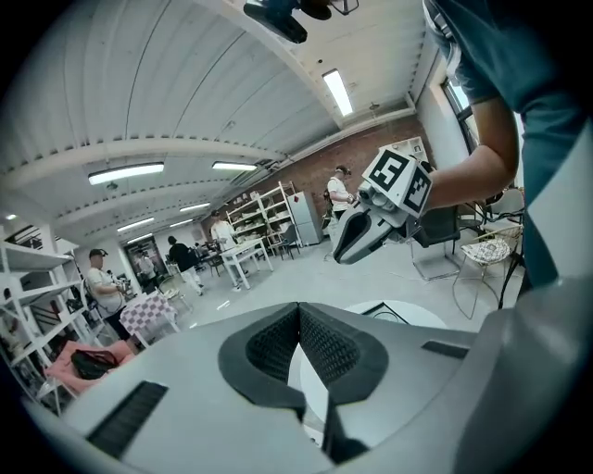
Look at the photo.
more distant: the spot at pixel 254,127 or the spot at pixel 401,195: The spot at pixel 254,127.
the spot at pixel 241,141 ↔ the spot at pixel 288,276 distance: 3.06 m.
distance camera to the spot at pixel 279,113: 2.11 m.
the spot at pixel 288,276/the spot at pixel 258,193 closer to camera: The spot at pixel 288,276.
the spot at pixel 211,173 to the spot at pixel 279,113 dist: 2.63 m.
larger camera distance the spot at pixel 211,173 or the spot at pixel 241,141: The spot at pixel 211,173.
